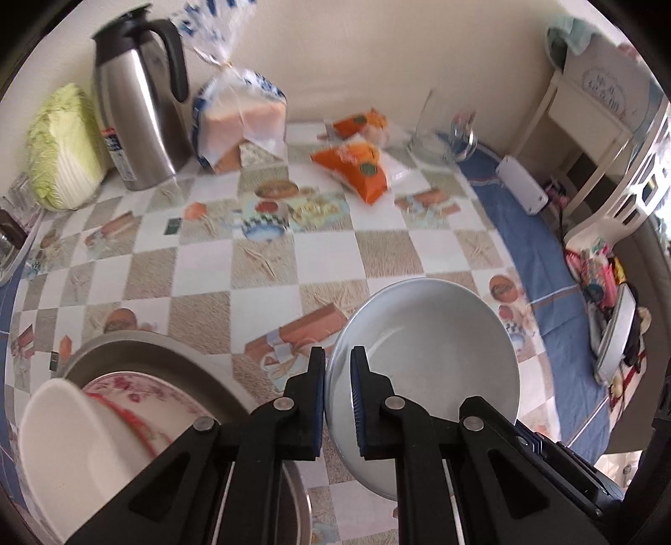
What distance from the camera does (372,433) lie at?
6.7cm

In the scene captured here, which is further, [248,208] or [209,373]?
[248,208]

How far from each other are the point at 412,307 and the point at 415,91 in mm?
450

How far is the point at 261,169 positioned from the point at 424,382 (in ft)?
1.051

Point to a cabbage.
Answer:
(63, 151)

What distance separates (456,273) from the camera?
274 mm

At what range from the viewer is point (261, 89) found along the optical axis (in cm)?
23.4

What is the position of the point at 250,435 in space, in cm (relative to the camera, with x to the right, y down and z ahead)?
(-2.5, 4.3, 6.3)

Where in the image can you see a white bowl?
(71,440)

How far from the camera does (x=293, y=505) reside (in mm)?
112

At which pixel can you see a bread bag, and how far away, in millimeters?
(239,122), 234 millimeters

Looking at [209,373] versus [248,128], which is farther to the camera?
[248,128]

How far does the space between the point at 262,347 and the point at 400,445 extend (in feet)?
0.563

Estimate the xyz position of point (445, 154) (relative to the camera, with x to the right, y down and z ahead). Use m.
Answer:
(0.184, -0.222, 0.357)

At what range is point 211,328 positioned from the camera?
0.705 ft

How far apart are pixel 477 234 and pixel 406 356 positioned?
0.250 metres

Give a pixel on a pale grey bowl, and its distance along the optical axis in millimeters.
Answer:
[424,356], 148 millimeters

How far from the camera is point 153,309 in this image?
213 mm

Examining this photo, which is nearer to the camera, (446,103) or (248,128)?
(248,128)

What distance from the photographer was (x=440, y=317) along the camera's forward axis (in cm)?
14.7

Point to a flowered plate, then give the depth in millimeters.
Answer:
(143, 390), 137 millimeters

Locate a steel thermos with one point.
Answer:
[134, 97]

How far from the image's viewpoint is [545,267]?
1.004 feet
